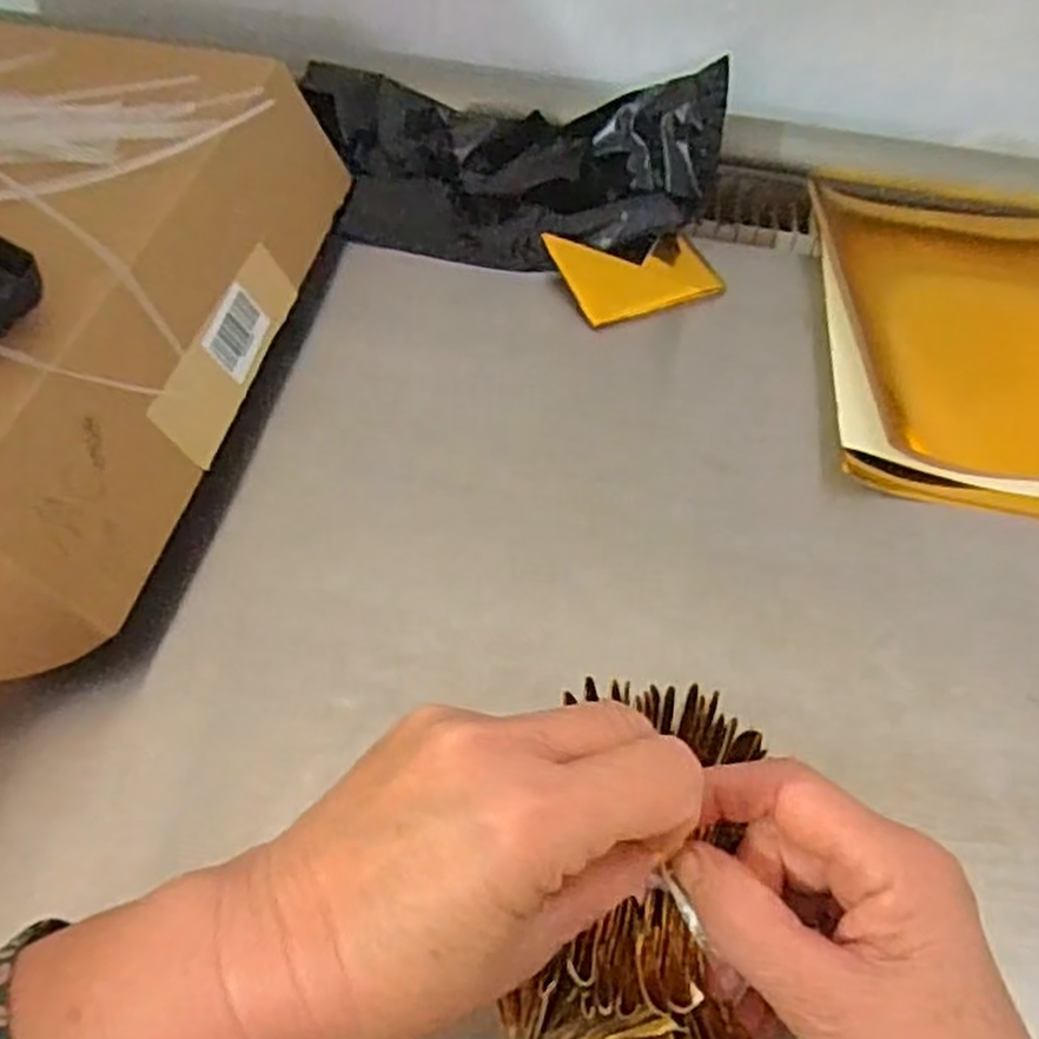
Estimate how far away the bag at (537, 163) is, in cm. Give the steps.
Edge pixels: (304, 96), (729, 91)
True span ≈ 27.3 cm
Span in pixels = √((729 − 304)² + (96 − 91)²) = 425 px
Focal length ≈ 910 px
Distance = focal length × true span ÷ span in pixels = 910 × 27.3 ÷ 425 = 58.5 cm
